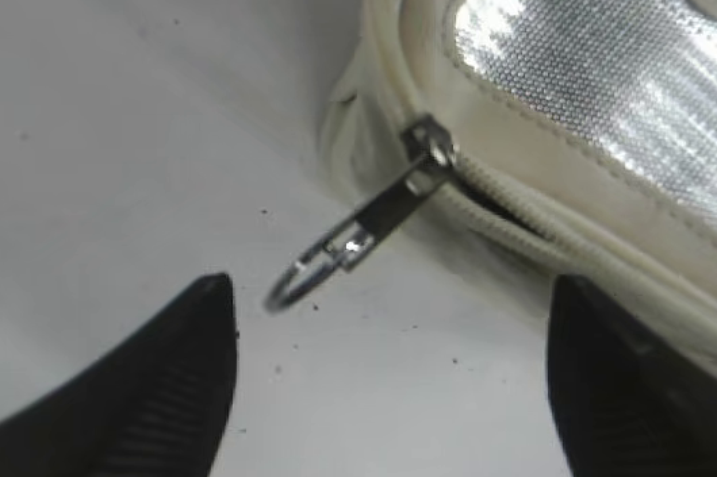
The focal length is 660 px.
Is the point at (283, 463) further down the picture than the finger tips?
yes
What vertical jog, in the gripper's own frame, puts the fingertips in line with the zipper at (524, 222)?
0.015 meters up
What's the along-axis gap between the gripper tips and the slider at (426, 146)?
~0.011 meters
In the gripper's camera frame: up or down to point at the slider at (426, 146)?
up
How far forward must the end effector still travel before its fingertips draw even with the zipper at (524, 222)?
~0.009 meters
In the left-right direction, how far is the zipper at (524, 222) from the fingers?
0.025 meters right
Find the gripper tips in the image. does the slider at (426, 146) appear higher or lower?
higher
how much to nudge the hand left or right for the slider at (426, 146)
0.007 meters right
